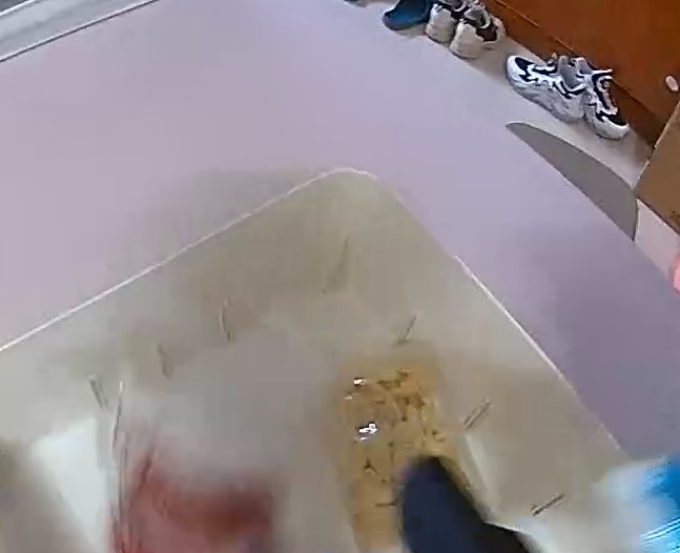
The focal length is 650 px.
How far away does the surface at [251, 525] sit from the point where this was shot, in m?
0.292
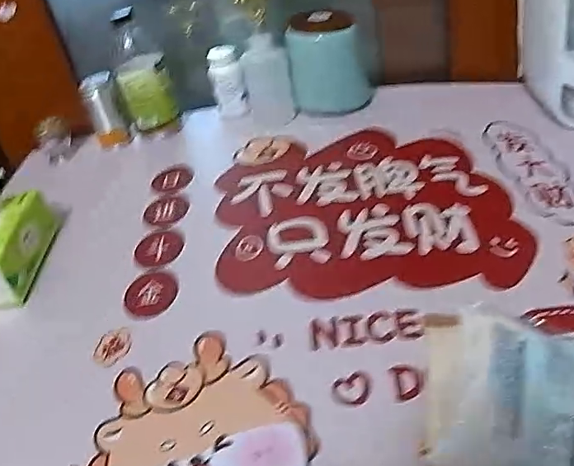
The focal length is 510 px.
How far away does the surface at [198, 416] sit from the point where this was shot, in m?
0.363
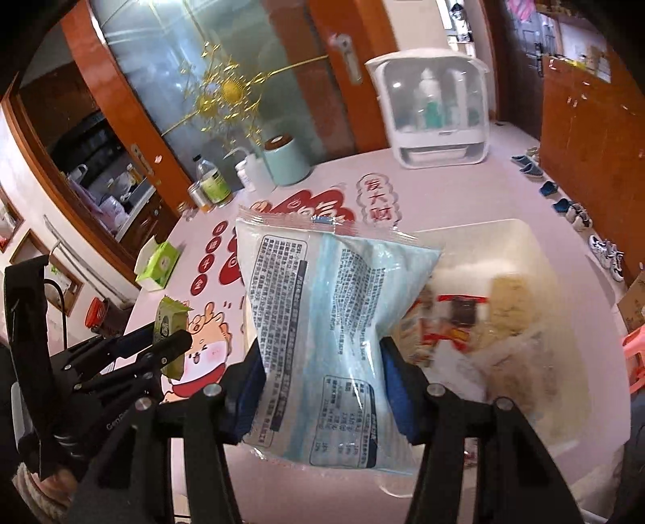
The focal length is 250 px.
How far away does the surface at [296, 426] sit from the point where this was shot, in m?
0.088
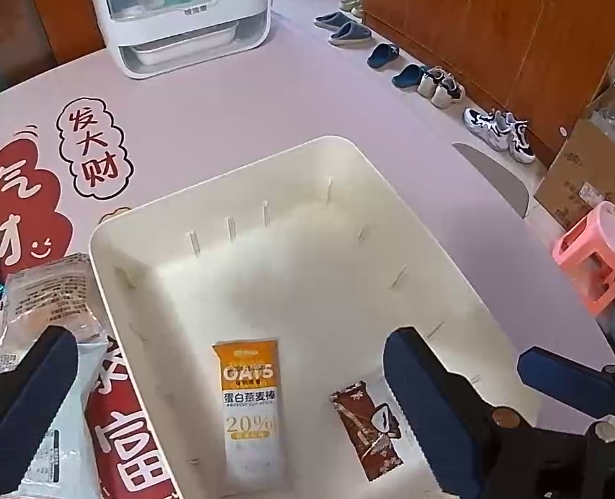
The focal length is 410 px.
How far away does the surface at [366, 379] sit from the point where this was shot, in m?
0.333
